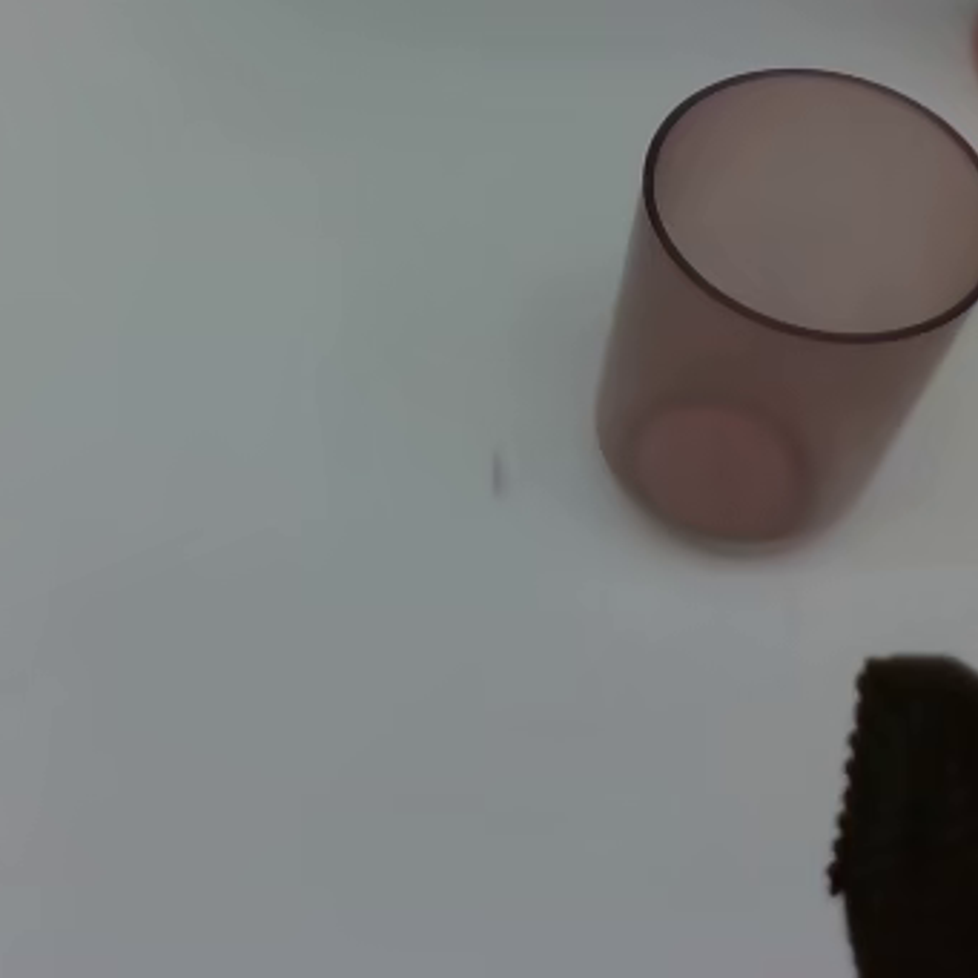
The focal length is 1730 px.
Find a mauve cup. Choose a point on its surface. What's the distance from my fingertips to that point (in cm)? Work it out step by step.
Where the fingertips would meet: at (364, 726), depth: about 12.4 cm
Mauve cup: at (813, 253), depth: about 37.6 cm
Ahead = object depth - fingertip depth = 37.6 - 12.4 = 25.2 cm
Right of the fingertips: about 10.4 cm
Down from the fingertips: about -4.1 cm
Straight-line distance = sqrt(ahead^2 + right^2 + down^2) = sqrt(25.2^2 + 10.4^2 + (-4.1)^2) = 27.6 cm
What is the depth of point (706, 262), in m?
0.38
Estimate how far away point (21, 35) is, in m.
0.50
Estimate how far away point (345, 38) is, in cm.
49.9
